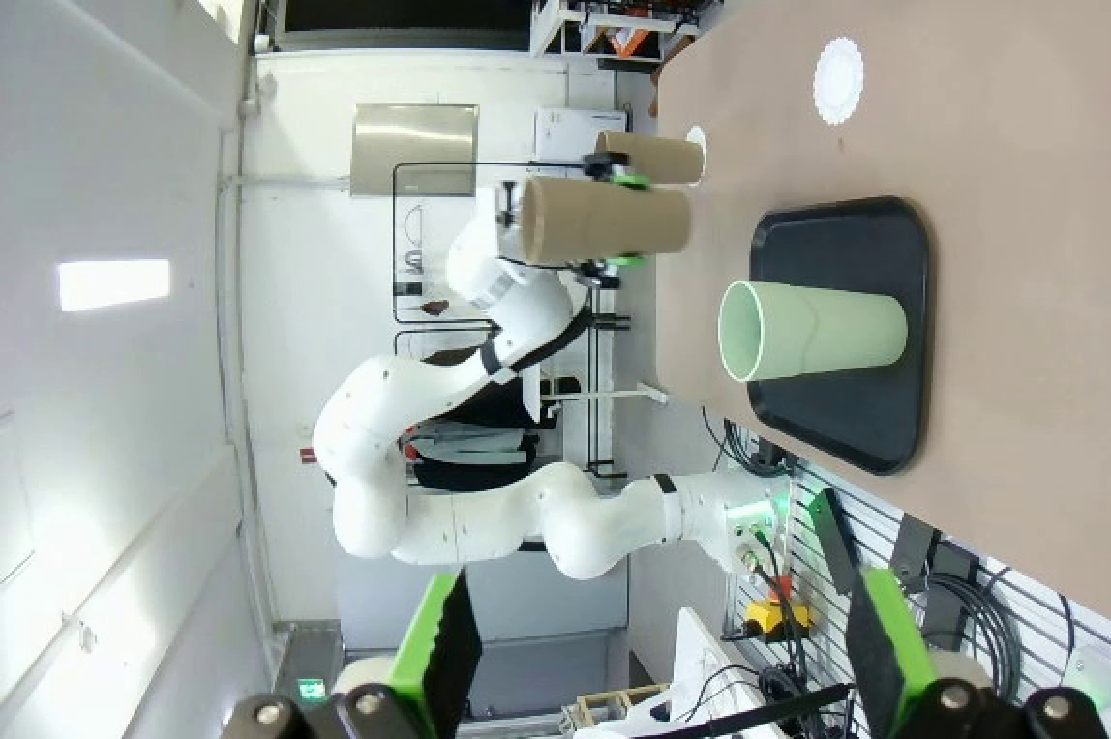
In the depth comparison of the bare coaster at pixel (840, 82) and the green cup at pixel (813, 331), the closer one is the green cup.
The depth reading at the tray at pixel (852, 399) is 0.70 metres.
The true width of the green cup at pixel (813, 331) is 0.07 metres.
